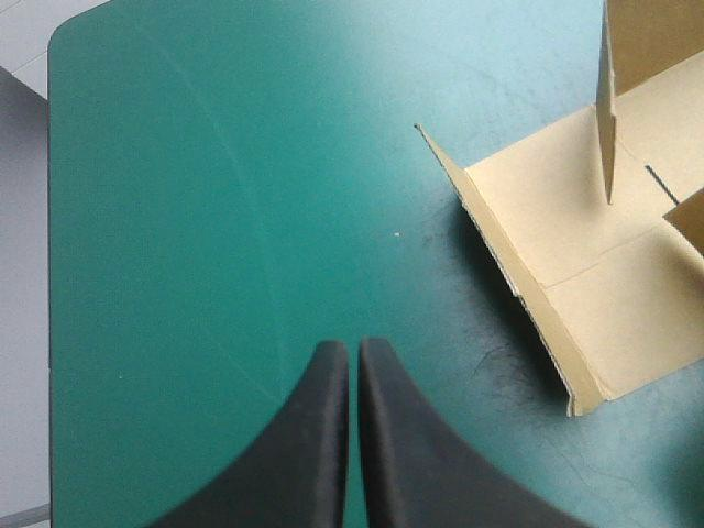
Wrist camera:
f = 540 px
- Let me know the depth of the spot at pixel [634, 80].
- Close to 36.3 centimeters.
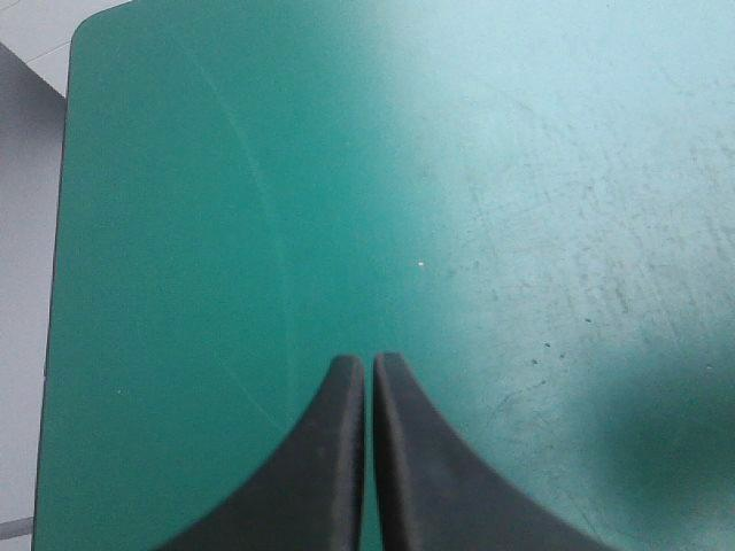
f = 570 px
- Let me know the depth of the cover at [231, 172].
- Close to 44.0 centimeters.
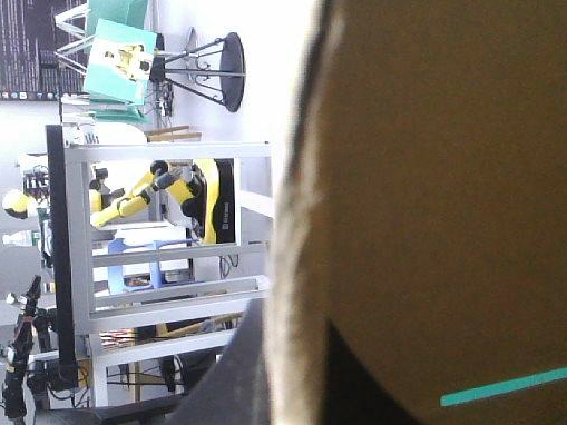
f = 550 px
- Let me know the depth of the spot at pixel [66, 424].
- Close to 177.8 centimeters.
